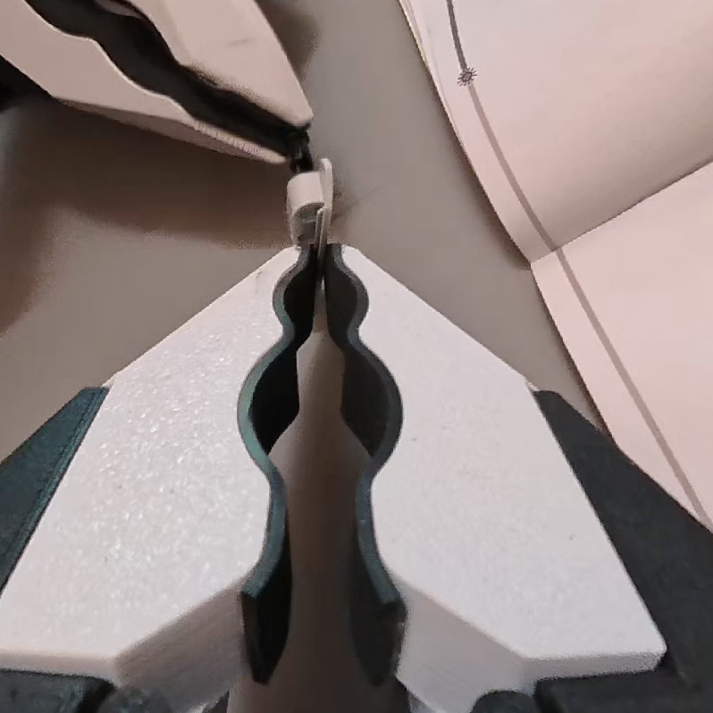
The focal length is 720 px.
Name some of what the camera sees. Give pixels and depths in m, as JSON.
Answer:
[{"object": "small grey lego assembly", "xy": [310, 200], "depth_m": 0.132}]

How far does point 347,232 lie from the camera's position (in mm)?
175

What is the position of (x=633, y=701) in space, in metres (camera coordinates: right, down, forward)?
(0.023, 0.029, 0.064)

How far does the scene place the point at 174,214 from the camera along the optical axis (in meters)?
0.213

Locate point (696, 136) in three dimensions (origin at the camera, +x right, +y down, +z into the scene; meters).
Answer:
(0.059, -0.039, 0.128)

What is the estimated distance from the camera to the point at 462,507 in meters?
0.080

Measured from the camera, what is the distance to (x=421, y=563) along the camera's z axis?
74 mm

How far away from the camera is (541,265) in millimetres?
144

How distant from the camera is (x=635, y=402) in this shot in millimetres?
127

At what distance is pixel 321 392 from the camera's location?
16.6 cm

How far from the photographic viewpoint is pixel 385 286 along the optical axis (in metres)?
0.117
